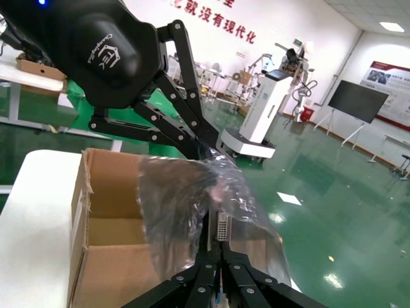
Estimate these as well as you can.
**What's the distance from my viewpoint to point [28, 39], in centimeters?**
approx. 19.1 cm

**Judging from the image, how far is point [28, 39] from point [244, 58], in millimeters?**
approx. 6178 mm

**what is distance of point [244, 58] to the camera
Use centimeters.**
approx. 587.7 cm

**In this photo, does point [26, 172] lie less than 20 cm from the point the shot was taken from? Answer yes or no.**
no

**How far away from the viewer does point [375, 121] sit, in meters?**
approx. 5.778 m

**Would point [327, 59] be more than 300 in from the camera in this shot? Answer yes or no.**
no

